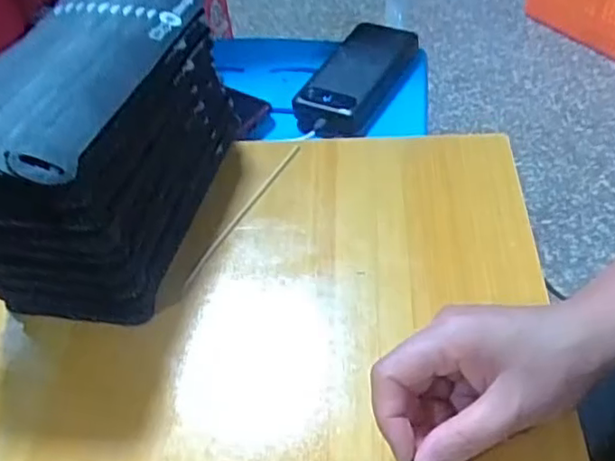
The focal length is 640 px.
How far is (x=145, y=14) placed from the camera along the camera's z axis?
442 millimetres

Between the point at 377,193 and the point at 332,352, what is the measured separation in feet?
0.441

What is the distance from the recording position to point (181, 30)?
17.54 inches

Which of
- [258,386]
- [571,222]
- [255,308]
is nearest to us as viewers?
[258,386]

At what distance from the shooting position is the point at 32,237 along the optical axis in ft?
1.139

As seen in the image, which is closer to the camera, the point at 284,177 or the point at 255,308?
the point at 255,308

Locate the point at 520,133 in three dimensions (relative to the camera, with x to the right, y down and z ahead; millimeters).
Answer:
(471, -213, 1369)

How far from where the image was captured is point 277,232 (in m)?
0.443

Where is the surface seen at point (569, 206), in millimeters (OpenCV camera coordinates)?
(496, -46, 1164)

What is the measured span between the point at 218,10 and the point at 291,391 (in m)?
1.464

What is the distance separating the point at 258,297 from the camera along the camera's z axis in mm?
396

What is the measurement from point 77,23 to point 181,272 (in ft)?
0.562

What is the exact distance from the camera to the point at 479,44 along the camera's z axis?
1932 millimetres

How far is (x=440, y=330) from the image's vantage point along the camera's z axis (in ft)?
0.945

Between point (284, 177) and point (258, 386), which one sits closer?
point (258, 386)

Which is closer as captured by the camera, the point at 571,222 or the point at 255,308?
the point at 255,308

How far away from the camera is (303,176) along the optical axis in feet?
1.561

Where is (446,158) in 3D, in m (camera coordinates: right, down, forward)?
(0.106, -0.055, 0.476)

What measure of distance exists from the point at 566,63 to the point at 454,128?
22.85 inches

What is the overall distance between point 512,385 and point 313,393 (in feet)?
0.370

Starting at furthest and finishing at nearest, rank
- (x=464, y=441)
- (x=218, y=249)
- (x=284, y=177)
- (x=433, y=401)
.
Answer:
(x=284, y=177)
(x=218, y=249)
(x=433, y=401)
(x=464, y=441)

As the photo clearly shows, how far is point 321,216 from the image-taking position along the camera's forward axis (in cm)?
44.7

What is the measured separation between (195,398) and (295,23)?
8.257ft
